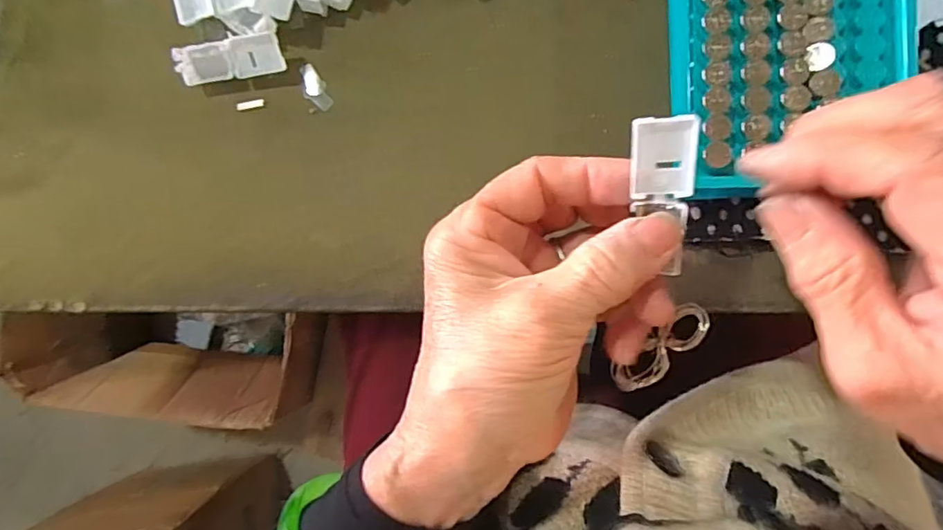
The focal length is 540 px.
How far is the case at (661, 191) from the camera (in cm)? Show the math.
Edge pixels: (671, 116), (665, 275)
True size ~ 5.3 cm
Apparent size = sqrt((671 - 665)**2 + (275 - 116)**2) = 159 px
Distance from the camera = focal length * true size / apparent size = 540 * 5.3 / 159 = 18.0 cm
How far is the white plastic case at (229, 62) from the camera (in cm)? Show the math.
Edge pixels: (173, 69), (280, 49)
True size ~ 5.6 cm
Apparent size = sqrt((280 - 173)**2 + (69 - 49)**2) = 109 px
Distance from the camera = focal length * true size / apparent size = 540 * 5.6 / 109 = 27.7 cm
